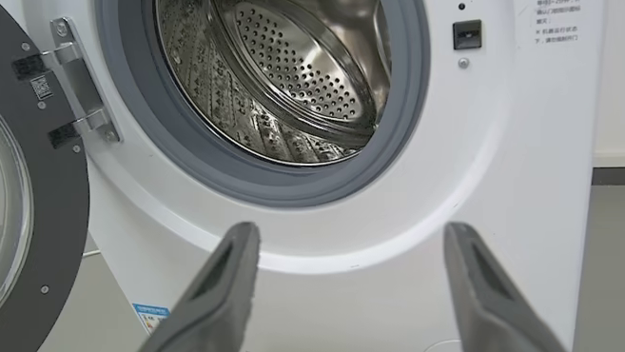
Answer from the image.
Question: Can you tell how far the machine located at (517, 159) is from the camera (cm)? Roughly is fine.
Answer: Approximately 39 cm.

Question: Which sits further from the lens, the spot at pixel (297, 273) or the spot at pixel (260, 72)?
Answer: The spot at pixel (260, 72).

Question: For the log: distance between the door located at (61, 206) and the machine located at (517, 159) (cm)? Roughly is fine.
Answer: Approximately 47 cm.

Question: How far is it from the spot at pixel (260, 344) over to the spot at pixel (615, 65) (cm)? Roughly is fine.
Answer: Approximately 80 cm.

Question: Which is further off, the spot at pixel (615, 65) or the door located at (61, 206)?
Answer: The spot at pixel (615, 65).

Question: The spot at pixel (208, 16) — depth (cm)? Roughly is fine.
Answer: Approximately 81 cm.

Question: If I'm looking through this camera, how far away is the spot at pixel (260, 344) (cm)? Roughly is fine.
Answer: Approximately 65 cm.

